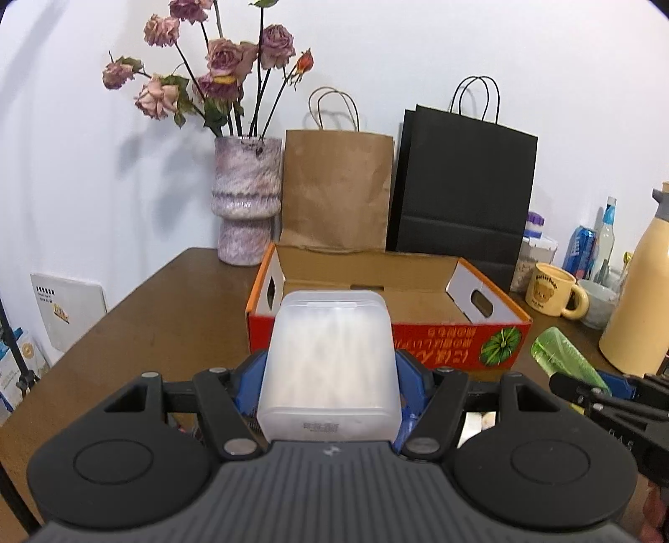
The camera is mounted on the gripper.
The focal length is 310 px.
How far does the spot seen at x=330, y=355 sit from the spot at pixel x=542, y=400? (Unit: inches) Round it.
Approx. 3 in.

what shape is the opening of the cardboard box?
It's roughly rectangular.

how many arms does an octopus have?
An octopus has eight arms.

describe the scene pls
A brown table against a white wall holds an open cardboard box, two shopping bags, a vase of flowers and some drinkware. In the foreground, a black gripper is around a translucent white plastic container.

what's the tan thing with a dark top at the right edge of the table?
It looks like a tan jug or thermos-style pitcher.

